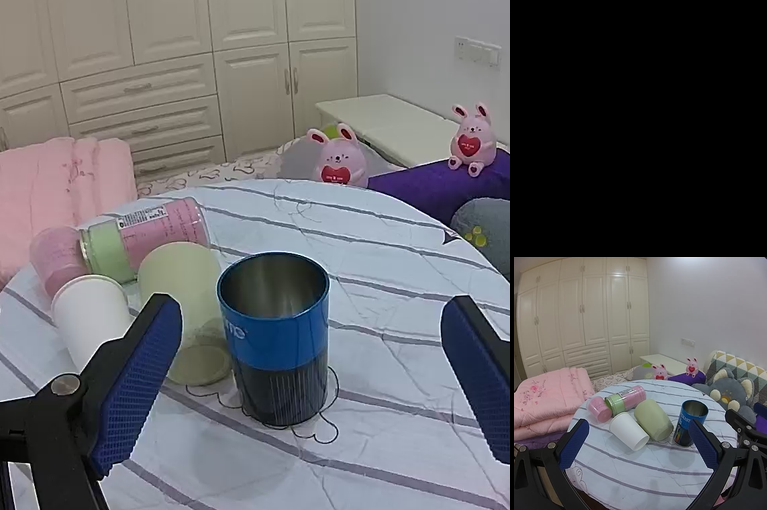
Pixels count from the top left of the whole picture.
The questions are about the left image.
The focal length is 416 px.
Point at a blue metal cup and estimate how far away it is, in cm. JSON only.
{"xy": [277, 334], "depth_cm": 21.7}
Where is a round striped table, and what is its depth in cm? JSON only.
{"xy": [385, 473], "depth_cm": 21.6}
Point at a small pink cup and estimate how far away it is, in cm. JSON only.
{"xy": [57, 256], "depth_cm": 36.2}
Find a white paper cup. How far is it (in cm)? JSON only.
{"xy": [91, 320], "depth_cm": 27.6}
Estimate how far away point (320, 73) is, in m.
2.201
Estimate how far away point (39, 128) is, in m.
1.744
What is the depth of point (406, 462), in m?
0.221
